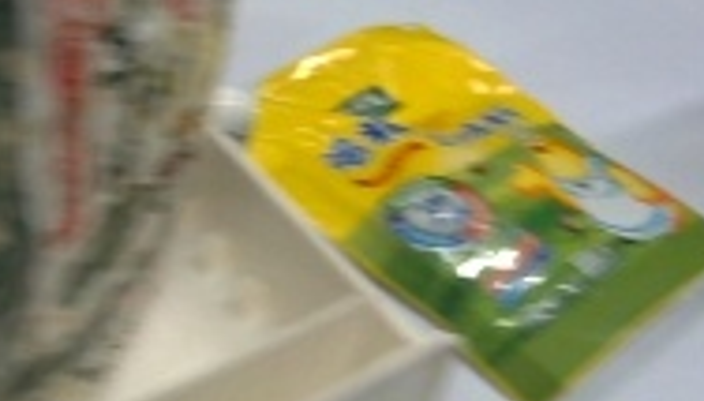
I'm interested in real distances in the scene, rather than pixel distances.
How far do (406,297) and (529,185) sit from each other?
7.1 centimetres

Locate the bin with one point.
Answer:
(211,399)

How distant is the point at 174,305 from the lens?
0.923 feet

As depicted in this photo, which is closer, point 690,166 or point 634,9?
point 690,166

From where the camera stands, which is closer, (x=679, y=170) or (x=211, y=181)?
(x=211, y=181)

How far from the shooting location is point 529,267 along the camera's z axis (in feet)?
0.987

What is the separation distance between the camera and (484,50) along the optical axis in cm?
47.4

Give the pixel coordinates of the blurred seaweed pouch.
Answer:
(61,61)

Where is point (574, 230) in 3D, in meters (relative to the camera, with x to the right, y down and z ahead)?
(0.083, 0.011, 0.318)

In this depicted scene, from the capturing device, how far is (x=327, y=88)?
1.278 feet

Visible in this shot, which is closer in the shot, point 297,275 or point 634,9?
point 297,275

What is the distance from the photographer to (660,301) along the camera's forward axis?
0.305m

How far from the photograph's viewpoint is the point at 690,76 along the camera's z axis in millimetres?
483

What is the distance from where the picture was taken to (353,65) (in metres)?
0.405

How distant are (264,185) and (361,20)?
24.4 centimetres

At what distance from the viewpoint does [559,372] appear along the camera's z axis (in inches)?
10.81

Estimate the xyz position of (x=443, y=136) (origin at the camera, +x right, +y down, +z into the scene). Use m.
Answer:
(0.040, -0.028, 0.368)

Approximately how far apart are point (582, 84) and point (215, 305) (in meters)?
0.264

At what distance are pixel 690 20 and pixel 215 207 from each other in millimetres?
384
